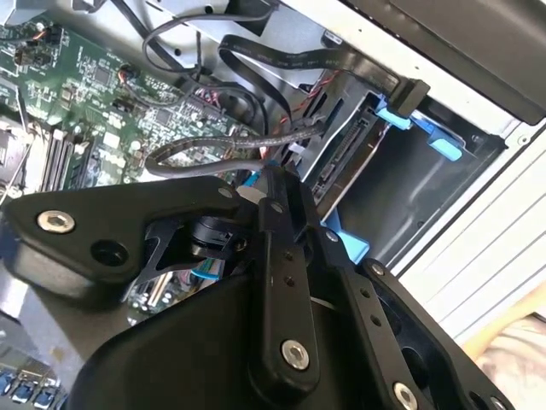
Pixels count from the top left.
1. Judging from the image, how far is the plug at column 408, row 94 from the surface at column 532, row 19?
6.1 cm
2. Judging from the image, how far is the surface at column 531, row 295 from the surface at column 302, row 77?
44.8 cm
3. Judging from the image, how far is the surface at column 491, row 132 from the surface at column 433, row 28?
5.4 cm
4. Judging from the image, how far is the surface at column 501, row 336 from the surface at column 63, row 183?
72.3 cm
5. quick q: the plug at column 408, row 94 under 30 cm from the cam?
Yep
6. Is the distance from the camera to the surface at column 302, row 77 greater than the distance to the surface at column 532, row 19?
Yep
